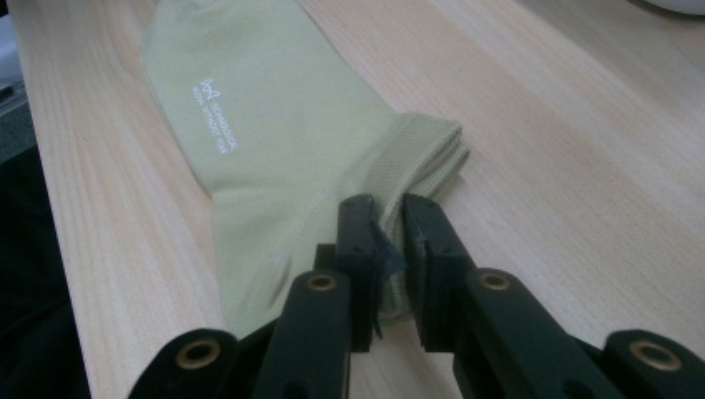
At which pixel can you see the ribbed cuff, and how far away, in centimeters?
[419,158], 9.9 centimeters

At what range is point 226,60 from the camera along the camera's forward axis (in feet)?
0.567

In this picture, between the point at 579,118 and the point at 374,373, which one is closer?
the point at 374,373

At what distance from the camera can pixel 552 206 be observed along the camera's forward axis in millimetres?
122

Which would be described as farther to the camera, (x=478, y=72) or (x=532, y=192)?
(x=478, y=72)

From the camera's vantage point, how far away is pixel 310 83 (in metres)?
0.159

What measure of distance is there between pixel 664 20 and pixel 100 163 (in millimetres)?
244

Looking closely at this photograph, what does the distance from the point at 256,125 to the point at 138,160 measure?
0.054 m

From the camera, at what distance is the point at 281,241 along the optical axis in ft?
0.379

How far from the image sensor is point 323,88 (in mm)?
157

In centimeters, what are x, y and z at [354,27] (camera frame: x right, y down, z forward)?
(0.1, -8.1, 16.9)

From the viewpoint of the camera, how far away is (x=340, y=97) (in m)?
0.154

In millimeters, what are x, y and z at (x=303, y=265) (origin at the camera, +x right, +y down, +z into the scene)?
(-14, 19, 106)

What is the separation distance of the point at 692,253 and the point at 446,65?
0.106 metres

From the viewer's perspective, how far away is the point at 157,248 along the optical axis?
13.8 cm

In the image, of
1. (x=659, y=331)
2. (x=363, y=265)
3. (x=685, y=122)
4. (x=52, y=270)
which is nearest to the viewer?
(x=363, y=265)

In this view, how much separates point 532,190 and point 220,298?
0.116 m

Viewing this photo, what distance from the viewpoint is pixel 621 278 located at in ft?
0.363
